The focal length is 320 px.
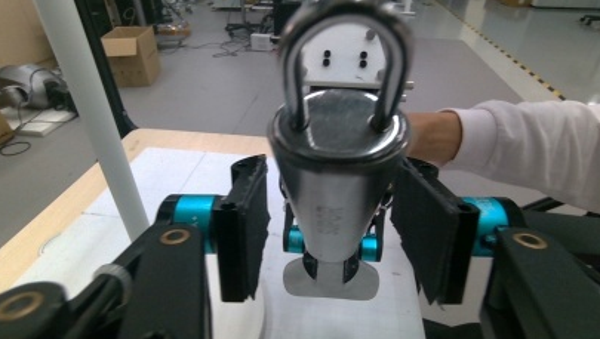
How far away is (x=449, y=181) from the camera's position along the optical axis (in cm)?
147.9

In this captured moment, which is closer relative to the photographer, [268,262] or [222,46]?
[268,262]

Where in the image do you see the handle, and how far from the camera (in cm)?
(334, 188), 10.1 cm

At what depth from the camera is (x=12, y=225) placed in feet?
4.278

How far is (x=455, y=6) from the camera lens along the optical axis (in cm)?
411.5

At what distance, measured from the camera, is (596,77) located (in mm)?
2393

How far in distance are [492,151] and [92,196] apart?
593 millimetres

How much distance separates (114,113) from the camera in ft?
4.194

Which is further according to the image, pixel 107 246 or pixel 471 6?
pixel 471 6

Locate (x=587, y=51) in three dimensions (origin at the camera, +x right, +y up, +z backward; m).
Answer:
(2.609, 1.077, -2.889)

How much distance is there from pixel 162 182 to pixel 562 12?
5.234 meters

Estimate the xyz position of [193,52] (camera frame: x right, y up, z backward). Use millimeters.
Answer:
(-967, 1063, -2893)

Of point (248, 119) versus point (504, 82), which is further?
point (504, 82)

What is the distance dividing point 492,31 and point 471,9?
859 millimetres

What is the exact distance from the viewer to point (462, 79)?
99.69 inches

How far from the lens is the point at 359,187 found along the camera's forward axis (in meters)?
0.101

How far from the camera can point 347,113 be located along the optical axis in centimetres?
8.5

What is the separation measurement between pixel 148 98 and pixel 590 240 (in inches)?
89.96
